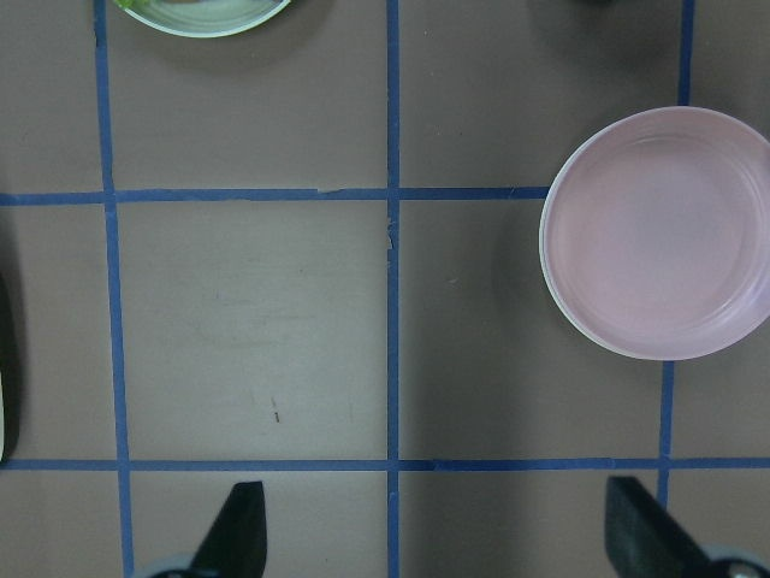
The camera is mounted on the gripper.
Relative to the jaws, the side-to-side position of the plate seen at (656, 228) is two hundred eleven millimetres to the right.
Along where the gripper points, the separation between its tips and the plate seen at (656, 228) is three hundred twenty-two millimetres.
